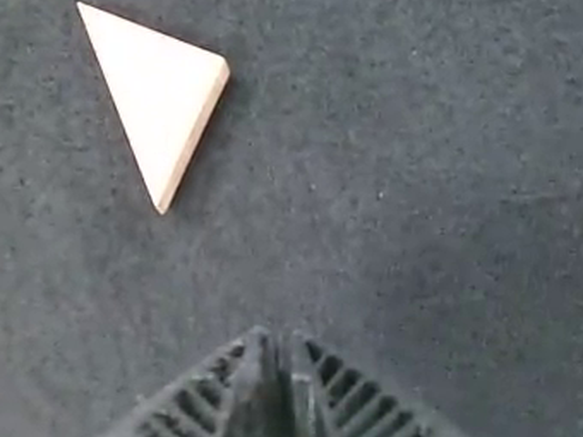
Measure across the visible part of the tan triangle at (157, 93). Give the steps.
Actual size ≈ 2.5 cm
Edges: (117, 109), (229, 65)
Apparent size = sqrt((229 - 117)^2 + (109 - 65)^2) = 120 px
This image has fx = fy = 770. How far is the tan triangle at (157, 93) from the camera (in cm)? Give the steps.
Distance = focal length * actual size / apparent size = 770 * 2.5 / 120 = 16.0 cm
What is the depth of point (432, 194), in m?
0.166
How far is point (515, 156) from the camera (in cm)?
16.6
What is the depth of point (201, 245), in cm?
16.6
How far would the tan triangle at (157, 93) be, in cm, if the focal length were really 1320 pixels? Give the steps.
Distance = focal length * actual size / apparent size = 1320 * 2.5 / 120 = 27.5 cm
